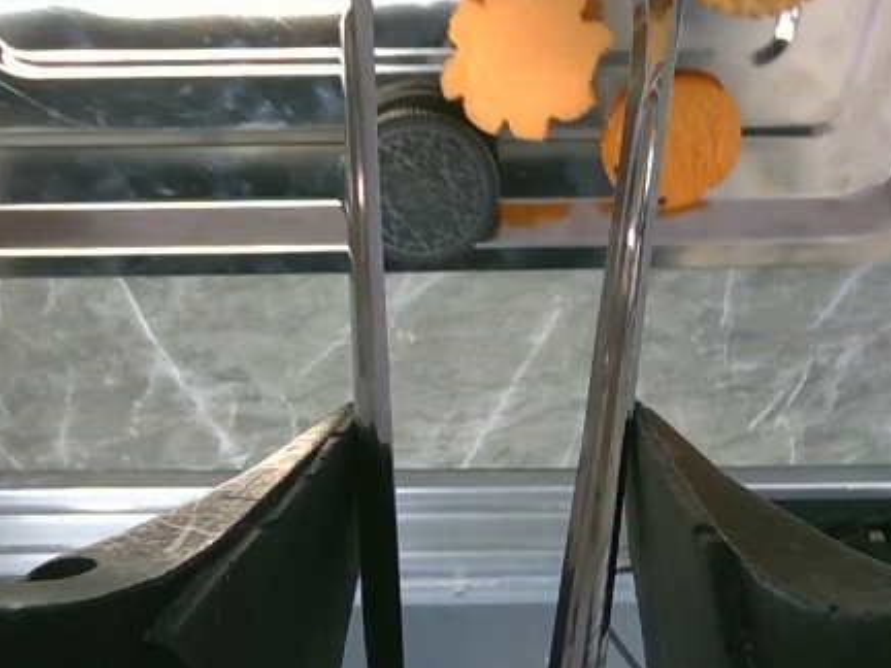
- To put the steel tray @ (93, 17) where the round orange cookie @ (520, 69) is, should it go right or left in the photo?
- right
- i'm wondering: would 4.8 centimetres forward leave the fingertips short of the steel tray @ (93, 17)? (yes/no)
- yes
- Does a forward move of 6 centimetres leave the gripper's fingertips short of the round orange cookie? (yes/no)
- yes
